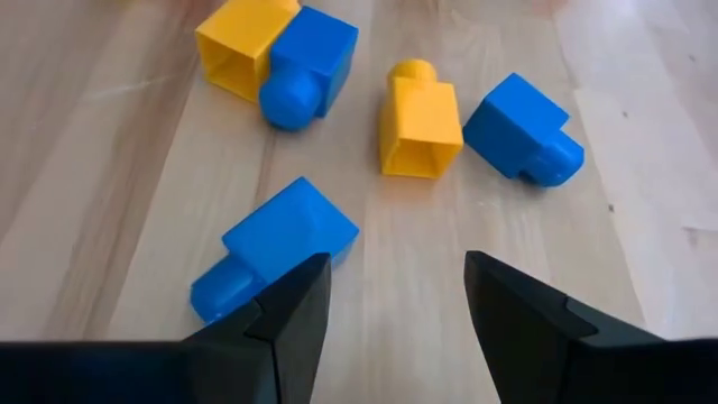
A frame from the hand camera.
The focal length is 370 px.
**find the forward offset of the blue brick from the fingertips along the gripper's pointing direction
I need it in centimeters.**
1.5

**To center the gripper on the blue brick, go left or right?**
left

